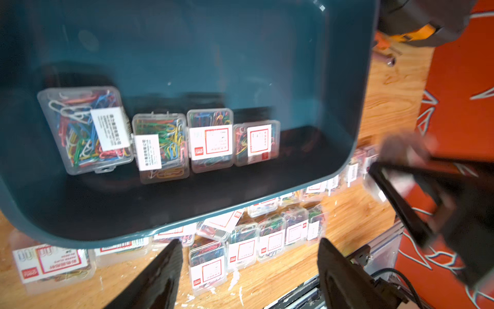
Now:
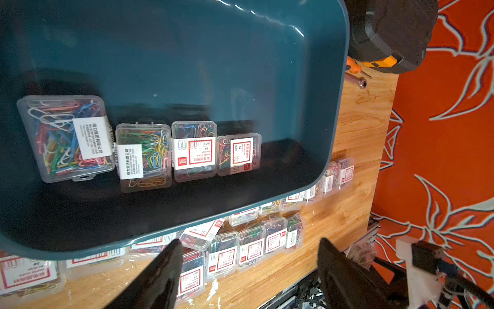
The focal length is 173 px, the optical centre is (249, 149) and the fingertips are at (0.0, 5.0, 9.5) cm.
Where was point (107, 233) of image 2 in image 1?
[129, 224]
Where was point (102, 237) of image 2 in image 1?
[125, 227]
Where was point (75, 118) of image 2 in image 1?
[93, 109]
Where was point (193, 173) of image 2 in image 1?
[210, 164]
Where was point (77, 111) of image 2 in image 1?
[94, 102]
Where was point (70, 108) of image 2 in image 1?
[88, 100]
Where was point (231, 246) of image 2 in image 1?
[251, 237]
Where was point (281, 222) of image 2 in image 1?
[302, 213]
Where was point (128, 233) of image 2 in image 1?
[149, 224]
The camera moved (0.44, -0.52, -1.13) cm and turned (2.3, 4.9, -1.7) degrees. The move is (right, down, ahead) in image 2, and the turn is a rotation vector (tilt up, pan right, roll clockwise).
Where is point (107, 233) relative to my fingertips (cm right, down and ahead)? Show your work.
Match in image 1: (129, 224)
Lens distortion: small
Corrected for the turn = (129, 224) rotated by (-2.3, -4.9, 1.7) degrees = (100, 234)
Parallax in x = 100 - 107 = -7 px, too small to triangulate
Depth by eye ~ 15.4 cm
Right of the camera ~ -12.7 cm
Down from the camera ~ 7.0 cm
From the fingertips = (right, down, depth) - fingertips = (-12.7, 7.0, 15.4) - (0.0, 5.0, 9.5) = (-12.7, 2.0, 5.9) cm
Between the fingers? no
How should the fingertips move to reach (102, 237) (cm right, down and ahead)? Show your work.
Match in image 1: (125, 227)
Lens distortion: small
Corrected for the turn = (125, 227) rotated by (-2.3, -4.9, 1.7) degrees = (96, 237)
Parallax in x = 96 - 102 = -6 px, too small to triangulate
Depth by eye ~ 15.0 cm
Right of the camera ~ -12.9 cm
Down from the camera ~ 7.2 cm
From the fingertips = (right, down, depth) - fingertips = (-12.9, 7.2, 15.0) - (0.0, 5.0, 9.5) = (-12.9, 2.2, 5.5) cm
Between the fingers? no
